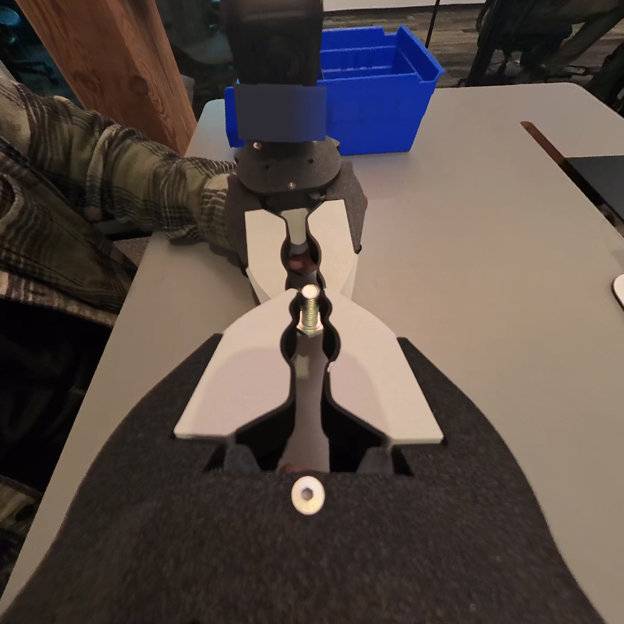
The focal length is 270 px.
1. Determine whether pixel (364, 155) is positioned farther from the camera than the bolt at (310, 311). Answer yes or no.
Yes
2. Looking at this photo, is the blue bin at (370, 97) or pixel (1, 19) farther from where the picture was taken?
Pixel (1, 19)
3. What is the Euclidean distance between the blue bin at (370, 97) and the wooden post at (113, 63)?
Roughly 0.528 m
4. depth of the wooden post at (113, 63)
Roughly 0.511 m
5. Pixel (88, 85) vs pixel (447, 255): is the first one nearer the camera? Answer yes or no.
No
